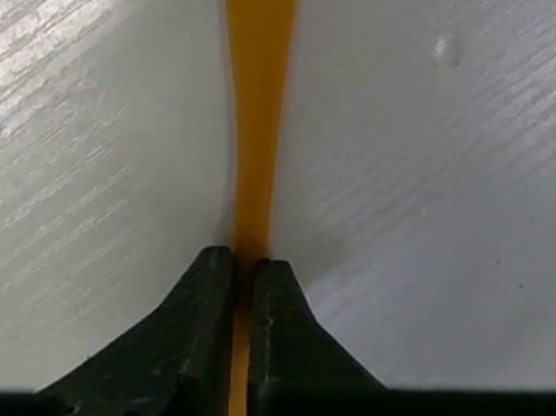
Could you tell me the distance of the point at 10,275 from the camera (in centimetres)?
15.0

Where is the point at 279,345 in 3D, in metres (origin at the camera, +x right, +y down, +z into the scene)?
(0.000, 0.017, 0.097)

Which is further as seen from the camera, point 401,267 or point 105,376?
point 401,267

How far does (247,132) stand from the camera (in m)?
0.143

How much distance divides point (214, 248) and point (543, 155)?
0.067 meters

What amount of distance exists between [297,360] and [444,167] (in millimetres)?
70

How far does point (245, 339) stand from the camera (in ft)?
0.498

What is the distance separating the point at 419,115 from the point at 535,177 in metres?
0.028

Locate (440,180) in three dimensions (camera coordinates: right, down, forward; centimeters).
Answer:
(3.2, -0.5, 15.0)

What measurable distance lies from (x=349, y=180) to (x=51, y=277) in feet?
0.203

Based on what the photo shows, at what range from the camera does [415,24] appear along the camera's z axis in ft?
0.453

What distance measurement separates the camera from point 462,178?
15.0cm

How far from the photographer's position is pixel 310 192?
14.9 centimetres

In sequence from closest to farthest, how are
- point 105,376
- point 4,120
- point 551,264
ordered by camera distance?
point 105,376 < point 4,120 < point 551,264

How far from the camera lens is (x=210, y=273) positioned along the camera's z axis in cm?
13.2

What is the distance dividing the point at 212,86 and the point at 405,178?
0.138 ft

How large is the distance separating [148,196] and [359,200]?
0.135 feet

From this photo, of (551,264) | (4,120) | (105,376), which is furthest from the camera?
(551,264)

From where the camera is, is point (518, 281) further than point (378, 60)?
Yes

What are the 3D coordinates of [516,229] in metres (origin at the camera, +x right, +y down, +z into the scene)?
(0.049, 0.004, 0.156)

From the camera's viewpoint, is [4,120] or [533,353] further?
[533,353]

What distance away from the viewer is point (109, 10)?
0.435ft

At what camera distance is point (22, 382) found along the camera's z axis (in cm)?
15.9
